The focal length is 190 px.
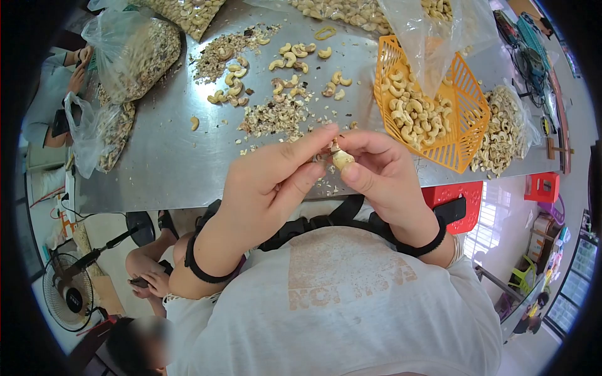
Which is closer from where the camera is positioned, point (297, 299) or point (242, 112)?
point (297, 299)

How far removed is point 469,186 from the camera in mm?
549

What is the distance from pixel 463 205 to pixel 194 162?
810 millimetres

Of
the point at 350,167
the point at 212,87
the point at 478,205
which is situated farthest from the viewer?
the point at 478,205

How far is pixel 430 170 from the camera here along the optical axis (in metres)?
0.304

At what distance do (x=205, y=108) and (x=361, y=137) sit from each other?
274 millimetres

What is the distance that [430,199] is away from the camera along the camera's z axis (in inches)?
21.54

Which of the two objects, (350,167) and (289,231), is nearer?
(350,167)

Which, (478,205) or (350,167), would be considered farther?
(478,205)

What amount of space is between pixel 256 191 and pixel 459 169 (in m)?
0.308

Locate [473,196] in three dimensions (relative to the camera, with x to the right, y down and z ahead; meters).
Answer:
(0.638, 0.031, 0.553)

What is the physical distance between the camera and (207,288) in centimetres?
18.8

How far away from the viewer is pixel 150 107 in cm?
26.7

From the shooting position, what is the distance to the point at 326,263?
0.590ft

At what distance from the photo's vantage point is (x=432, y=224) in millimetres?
181

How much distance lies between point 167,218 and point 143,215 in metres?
0.224

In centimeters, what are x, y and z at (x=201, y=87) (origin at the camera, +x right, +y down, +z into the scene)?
(-19.6, -18.2, 27.1)

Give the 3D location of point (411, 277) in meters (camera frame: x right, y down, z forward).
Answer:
(0.090, 0.079, 0.141)

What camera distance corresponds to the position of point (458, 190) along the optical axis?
54.8cm

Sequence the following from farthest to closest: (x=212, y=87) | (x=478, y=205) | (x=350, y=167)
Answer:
(x=478, y=205) > (x=212, y=87) > (x=350, y=167)

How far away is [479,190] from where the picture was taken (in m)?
0.552

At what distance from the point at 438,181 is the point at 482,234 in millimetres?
8783

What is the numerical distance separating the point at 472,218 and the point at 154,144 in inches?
40.29
